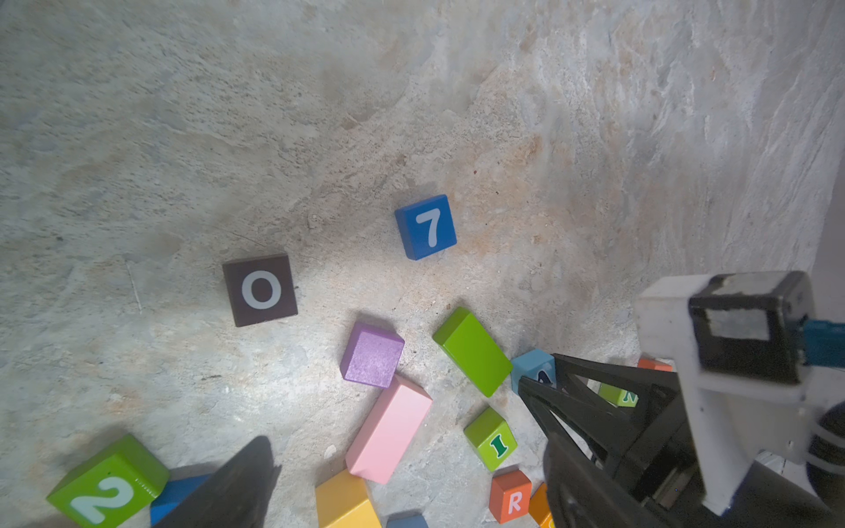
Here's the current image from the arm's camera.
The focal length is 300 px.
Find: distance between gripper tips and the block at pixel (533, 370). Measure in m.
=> 0.153 meters
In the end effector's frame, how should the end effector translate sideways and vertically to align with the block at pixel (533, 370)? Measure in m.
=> right by 0.091 meters, then down by 0.067 meters
